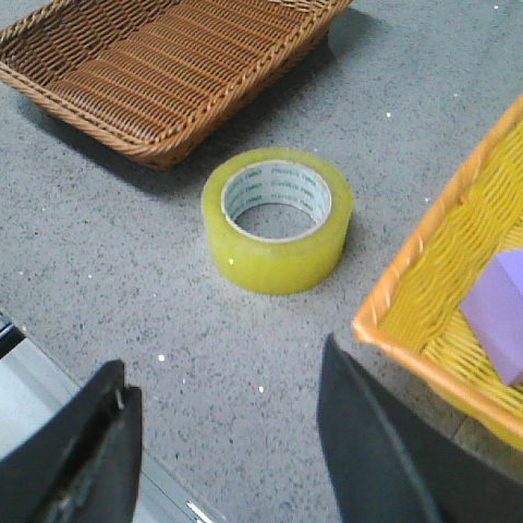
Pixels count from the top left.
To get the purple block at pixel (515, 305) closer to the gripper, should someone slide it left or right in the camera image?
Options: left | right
left
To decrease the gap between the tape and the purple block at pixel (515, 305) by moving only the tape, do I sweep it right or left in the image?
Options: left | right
right
